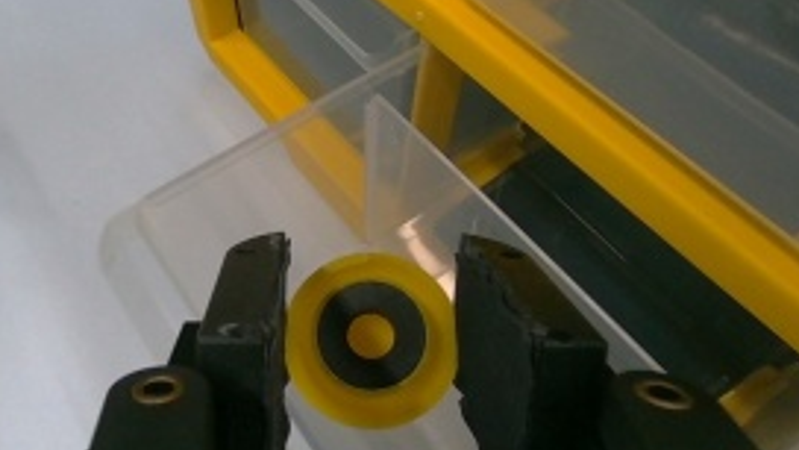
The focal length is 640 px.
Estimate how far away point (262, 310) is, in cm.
7.7
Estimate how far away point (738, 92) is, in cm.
10.9
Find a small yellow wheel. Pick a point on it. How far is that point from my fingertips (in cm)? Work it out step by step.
Where the fingertips would meet: at (357, 275), depth: about 11.2 cm
Small yellow wheel: at (371, 319), depth: about 8.7 cm
Ahead = object depth - fingertip depth = 8.7 - 11.2 = -2.5 cm
Right of the fingertips: about 0.0 cm
Down from the fingertips: about 0.5 cm
Distance = sqrt(ahead^2 + right^2 + down^2) = sqrt((-2.5)^2 + 0.0^2 + 0.5^2) = 2.5 cm
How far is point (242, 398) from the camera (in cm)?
7.2
